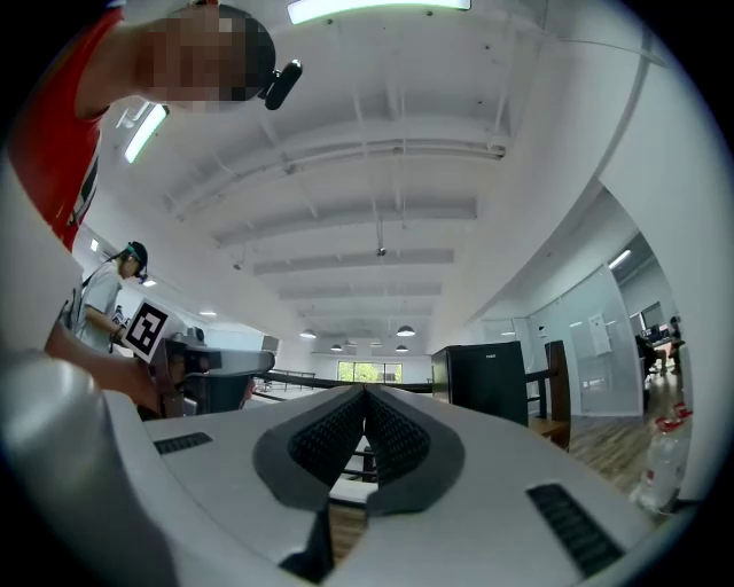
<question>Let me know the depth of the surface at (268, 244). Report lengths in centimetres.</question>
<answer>It's roughly 383 centimetres from the lens.</answer>
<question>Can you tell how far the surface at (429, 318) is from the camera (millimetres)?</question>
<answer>Somewhere near 6710 millimetres.</answer>
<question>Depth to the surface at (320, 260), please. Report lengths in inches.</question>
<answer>Maybe 176 inches.</answer>
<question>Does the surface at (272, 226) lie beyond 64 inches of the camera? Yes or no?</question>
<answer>yes</answer>
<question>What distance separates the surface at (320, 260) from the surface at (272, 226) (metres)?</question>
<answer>I get 1.54 metres.</answer>
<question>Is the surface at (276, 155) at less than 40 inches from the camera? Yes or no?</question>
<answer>no</answer>
